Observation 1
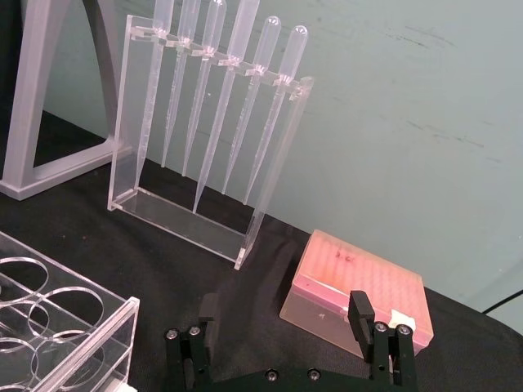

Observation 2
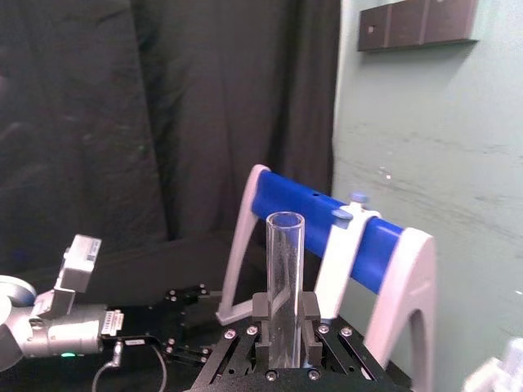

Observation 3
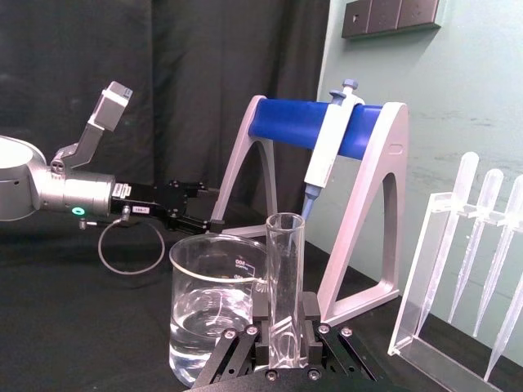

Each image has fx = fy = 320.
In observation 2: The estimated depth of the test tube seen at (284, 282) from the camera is 5 inches.
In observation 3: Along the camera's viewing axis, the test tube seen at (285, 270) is 5 inches out.
